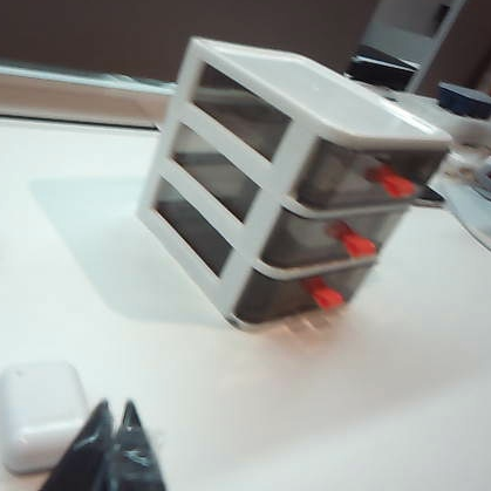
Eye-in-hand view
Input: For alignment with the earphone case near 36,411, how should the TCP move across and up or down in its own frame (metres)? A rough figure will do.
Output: left: 0.05 m / down: 0.12 m
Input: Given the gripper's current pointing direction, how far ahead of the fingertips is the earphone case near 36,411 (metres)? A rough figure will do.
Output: 0.10 m
